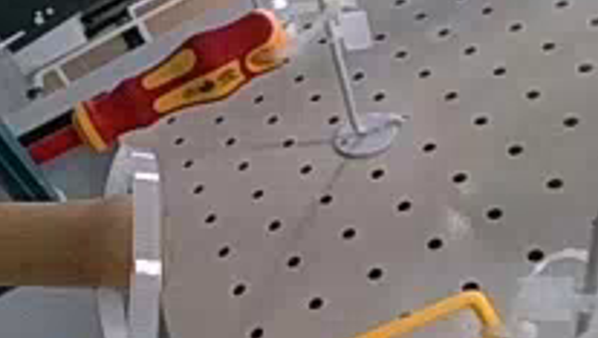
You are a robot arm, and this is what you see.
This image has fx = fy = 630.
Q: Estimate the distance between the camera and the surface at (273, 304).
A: 27.7 centimetres.
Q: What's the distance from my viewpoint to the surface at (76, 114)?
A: 28.0 centimetres.
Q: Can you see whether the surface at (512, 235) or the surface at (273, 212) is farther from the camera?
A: The surface at (273, 212).
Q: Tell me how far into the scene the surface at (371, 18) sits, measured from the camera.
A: 44.0 centimetres.
